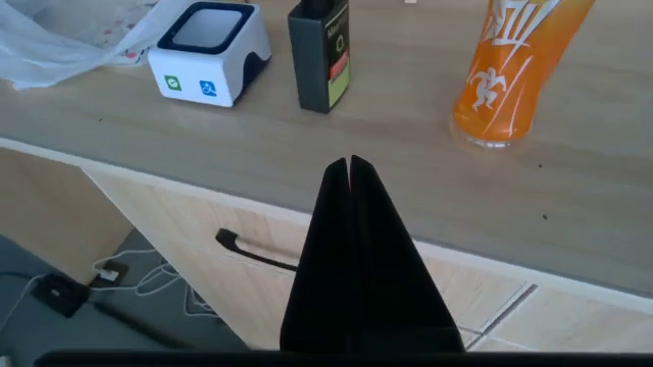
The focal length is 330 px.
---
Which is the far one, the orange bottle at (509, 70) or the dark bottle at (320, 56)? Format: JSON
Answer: {"estimate": "dark bottle"}
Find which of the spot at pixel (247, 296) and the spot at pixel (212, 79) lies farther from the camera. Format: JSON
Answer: {"estimate": "spot at pixel (247, 296)"}
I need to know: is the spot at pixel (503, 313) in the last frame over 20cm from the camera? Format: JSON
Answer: {"estimate": true}
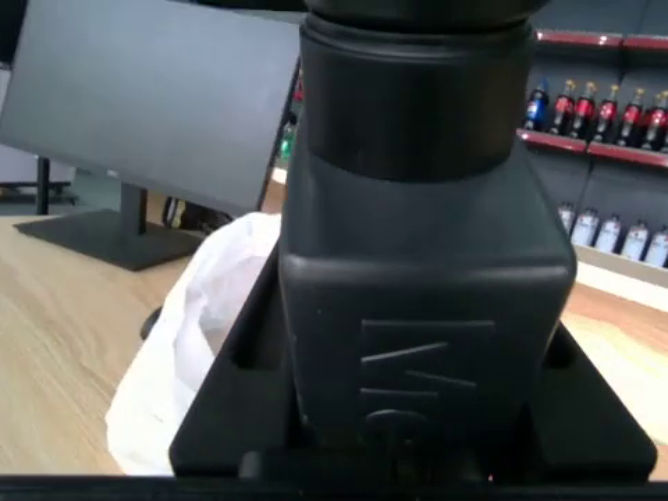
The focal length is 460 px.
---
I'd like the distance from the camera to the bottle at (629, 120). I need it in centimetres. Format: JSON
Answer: {"estimate_cm": 161.9}
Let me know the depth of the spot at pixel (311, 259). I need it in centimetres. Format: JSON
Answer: {"estimate_cm": 5.4}
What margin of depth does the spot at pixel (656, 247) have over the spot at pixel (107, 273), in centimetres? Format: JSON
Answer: {"estimate_cm": 85.4}
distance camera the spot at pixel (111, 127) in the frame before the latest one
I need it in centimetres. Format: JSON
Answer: {"estimate_cm": 37.8}
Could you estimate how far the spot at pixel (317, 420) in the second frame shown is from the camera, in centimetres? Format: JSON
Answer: {"estimate_cm": 7.2}
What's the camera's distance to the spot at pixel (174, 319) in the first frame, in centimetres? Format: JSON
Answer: {"estimate_cm": 119.4}
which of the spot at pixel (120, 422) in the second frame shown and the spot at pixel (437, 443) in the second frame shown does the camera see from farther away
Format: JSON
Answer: {"estimate": "spot at pixel (120, 422) in the second frame shown"}
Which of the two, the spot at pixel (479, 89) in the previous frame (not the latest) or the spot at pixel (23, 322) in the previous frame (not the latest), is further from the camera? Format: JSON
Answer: {"estimate": "spot at pixel (23, 322) in the previous frame (not the latest)"}
